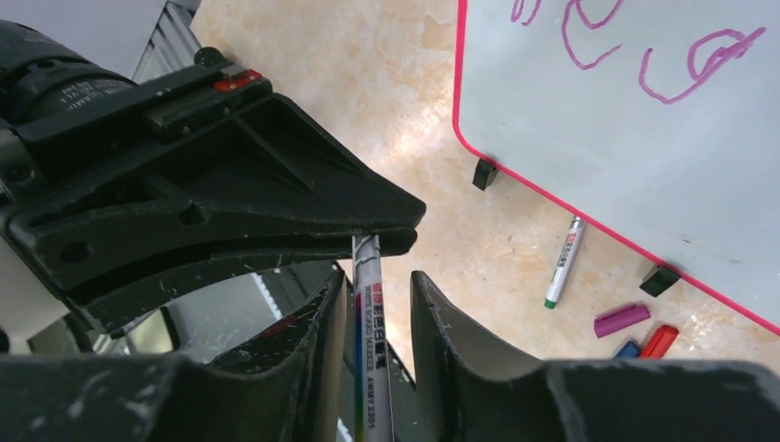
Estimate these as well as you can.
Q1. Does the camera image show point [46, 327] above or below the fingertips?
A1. below

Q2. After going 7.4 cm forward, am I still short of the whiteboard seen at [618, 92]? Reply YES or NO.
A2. YES

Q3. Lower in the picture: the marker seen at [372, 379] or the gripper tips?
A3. the marker seen at [372, 379]

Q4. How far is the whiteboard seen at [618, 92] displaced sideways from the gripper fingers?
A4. right by 12.8 cm

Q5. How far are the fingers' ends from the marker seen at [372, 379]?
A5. about 4.7 cm

